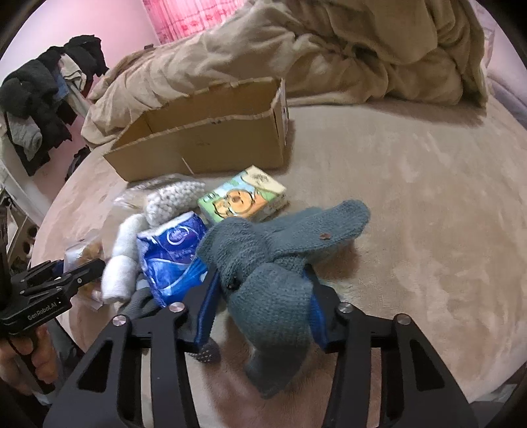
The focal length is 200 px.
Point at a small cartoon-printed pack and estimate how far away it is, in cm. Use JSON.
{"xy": [251, 195], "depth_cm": 16.1}
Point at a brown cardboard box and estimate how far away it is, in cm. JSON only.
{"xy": [226, 126], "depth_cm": 17.2}
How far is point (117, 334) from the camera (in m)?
0.052
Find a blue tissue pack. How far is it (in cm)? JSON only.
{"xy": [171, 266], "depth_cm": 13.1}
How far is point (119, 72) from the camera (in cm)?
47.7
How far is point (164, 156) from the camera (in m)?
0.213
